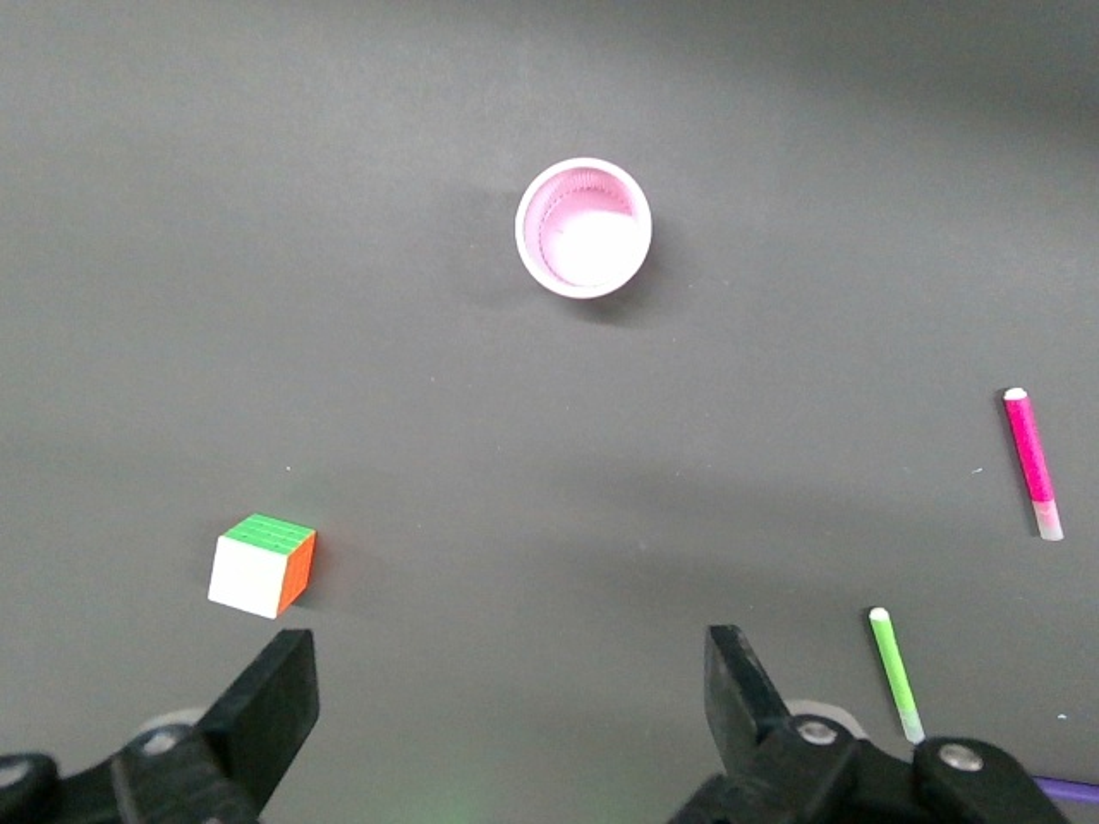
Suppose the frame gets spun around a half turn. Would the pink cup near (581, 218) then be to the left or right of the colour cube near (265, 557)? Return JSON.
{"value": "left"}

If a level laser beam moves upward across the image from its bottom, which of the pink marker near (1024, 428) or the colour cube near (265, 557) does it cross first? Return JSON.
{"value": "the colour cube"}

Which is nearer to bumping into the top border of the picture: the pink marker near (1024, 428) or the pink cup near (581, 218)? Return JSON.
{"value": "the pink cup"}

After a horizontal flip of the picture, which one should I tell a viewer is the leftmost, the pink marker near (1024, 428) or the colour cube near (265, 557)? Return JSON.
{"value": "the pink marker"}

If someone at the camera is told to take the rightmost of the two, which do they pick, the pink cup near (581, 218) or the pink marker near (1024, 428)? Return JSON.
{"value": "the pink marker"}

